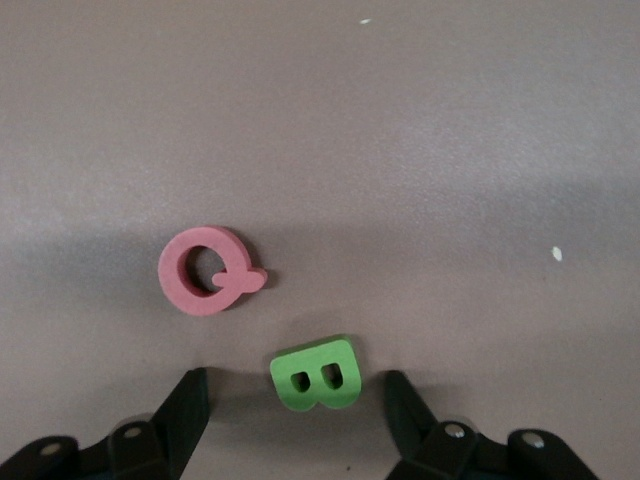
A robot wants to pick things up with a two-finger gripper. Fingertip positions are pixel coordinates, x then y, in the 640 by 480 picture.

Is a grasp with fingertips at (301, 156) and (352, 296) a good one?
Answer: No

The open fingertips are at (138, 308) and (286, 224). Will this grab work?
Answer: Yes

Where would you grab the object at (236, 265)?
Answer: [[181, 200], [237, 335]]

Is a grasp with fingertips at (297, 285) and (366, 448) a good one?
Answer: Yes

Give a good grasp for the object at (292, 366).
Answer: [[307, 309], [326, 429]]

